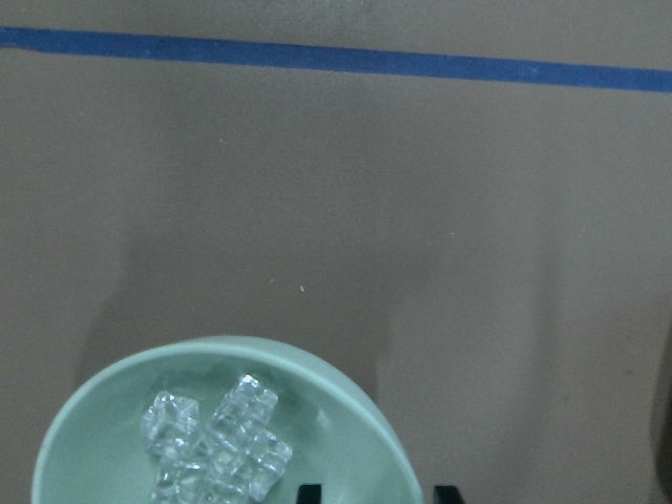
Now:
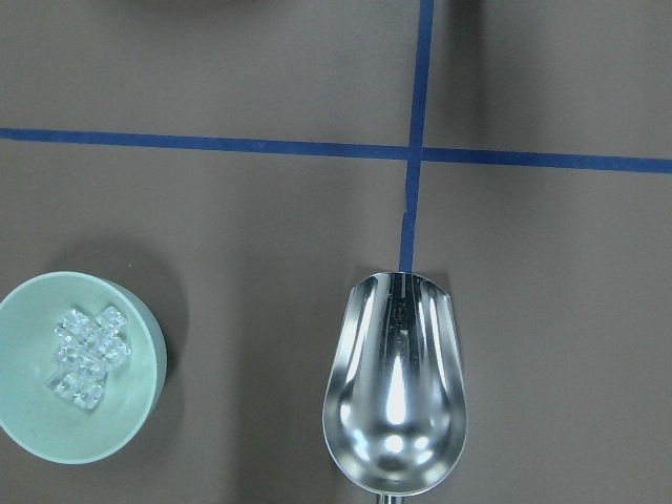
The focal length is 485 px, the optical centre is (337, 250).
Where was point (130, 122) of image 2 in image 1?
[291, 23]
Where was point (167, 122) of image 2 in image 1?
[363, 25]
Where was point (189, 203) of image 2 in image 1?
[409, 173]
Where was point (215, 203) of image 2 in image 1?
[456, 172]
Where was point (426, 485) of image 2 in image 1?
out of view
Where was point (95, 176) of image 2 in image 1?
[222, 127]
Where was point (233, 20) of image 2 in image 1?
out of view
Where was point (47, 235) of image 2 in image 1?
[126, 242]
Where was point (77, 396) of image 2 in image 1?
out of view
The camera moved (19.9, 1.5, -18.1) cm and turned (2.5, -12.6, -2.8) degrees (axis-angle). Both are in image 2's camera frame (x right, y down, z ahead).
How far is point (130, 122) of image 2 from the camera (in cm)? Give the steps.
In image 1: (291, 23)
Lens distortion: small
Corrected for the turn = (291, 23) rotated by (-2.5, 12.6, 2.8) degrees = (408, 48)
Shift in x = 408 - 130 = 278 px
Pixels from centre = 408 - 337 = 71 px
Depth = (focal length * move right - pixels from centre * move ahead) / shift = (485 * 19.9 - 71 * (-18.1)) / 278 = (9651.5 - (-1285.1)) / 278 = 10936.6 / 278 = 39.3 cm
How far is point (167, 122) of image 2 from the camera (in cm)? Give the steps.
In image 1: (363, 25)
Lens distortion: small
Corrected for the turn = (363, 25) rotated by (-2.5, 12.6, 2.8) degrees = (482, 46)
Shift in x = 482 - 167 = 315 px
Pixels from centre = 482 - 337 = 145 px
Depth = (focal length * move right - pixels from centre * move ahead) / shift = (485 * 19.9 - 145 * (-18.1)) / 315 = (9651.5 - (-2624.5)) / 315 = 12276 / 315 = 39.0 cm
